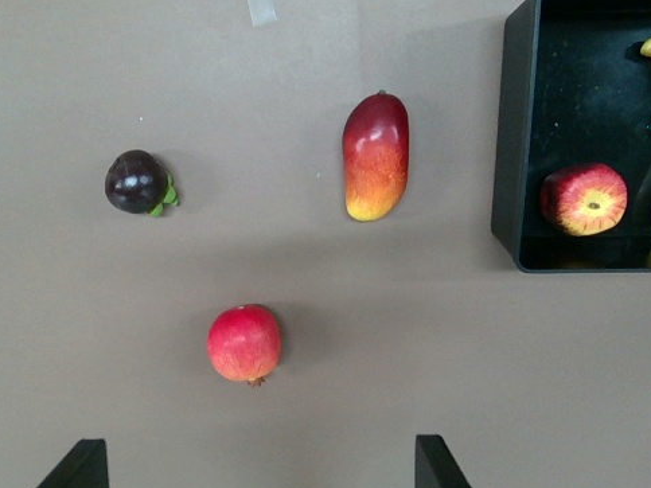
Question: Give me the fingertip distance to the small red apple @ (584,195). Measure in centimeters.
Answer: Something like 42.9 cm.

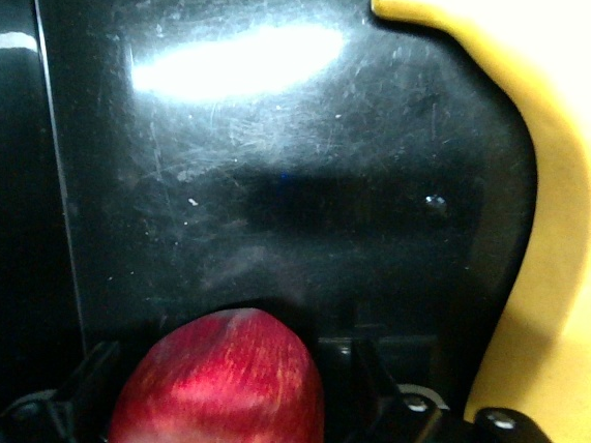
Question: Give me the fingertip distance to the yellow banana. Measure in centimeters.
Answer: Something like 15.3 cm.

